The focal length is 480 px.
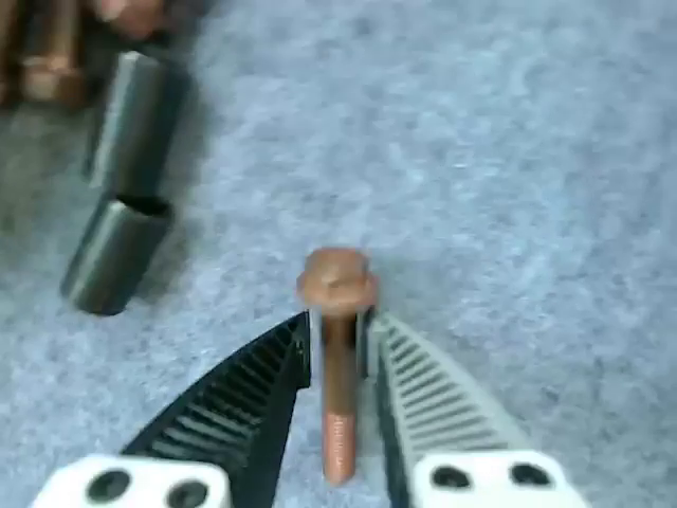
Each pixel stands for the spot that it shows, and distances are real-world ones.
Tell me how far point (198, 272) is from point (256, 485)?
6.5 cm

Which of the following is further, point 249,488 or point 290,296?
point 290,296

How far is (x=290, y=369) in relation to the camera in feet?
0.353

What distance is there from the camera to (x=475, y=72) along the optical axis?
0.360ft

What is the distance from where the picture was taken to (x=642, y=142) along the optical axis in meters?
0.109

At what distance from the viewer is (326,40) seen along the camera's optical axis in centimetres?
11.3

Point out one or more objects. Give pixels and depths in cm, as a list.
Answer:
- grey carpet [509, 159]: 11.4 cm
- copper bolt [340, 370]: 12.4 cm

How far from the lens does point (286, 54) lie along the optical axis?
0.115 m

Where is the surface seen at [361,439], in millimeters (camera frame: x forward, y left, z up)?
(141, -7, -55)

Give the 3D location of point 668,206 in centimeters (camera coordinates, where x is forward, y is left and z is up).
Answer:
(11.2, -7.8, 1.1)

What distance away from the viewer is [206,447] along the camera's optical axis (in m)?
0.082

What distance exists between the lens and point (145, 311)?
139 millimetres

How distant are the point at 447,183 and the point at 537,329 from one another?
0.045 m

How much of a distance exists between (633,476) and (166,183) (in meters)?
0.150

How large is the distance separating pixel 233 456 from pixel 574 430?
97 millimetres

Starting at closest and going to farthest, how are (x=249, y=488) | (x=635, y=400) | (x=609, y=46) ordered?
(x=249, y=488) < (x=609, y=46) < (x=635, y=400)

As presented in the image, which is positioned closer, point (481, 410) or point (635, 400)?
point (481, 410)

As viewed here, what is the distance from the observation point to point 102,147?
0.113 metres
